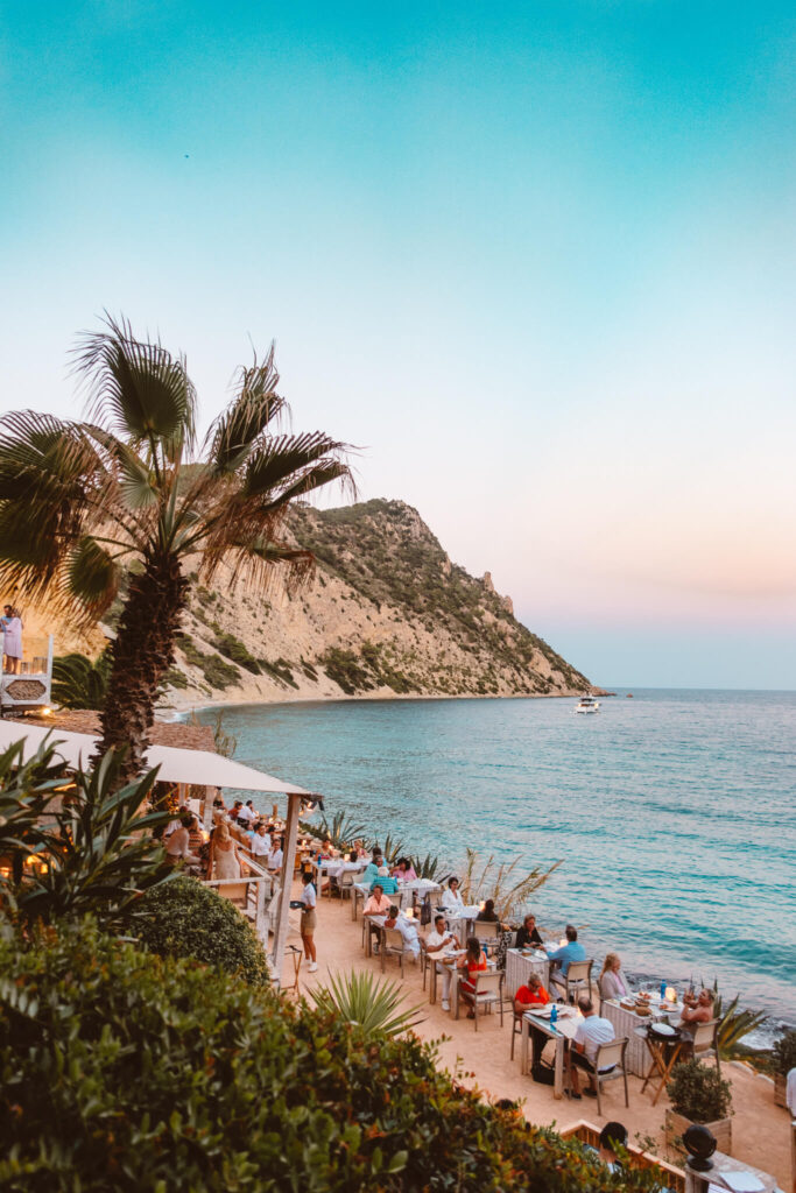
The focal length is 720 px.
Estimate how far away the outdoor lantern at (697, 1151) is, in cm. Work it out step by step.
Edge pixels: (699, 1124), (699, 1171)
Actual size ≈ 34.5 cm
Size in the image = 1171 − 1124 = 47 px
Distance from the camera = focal length × actual size / size in the image = 720 × 34.5 / 47 = 528.5 cm
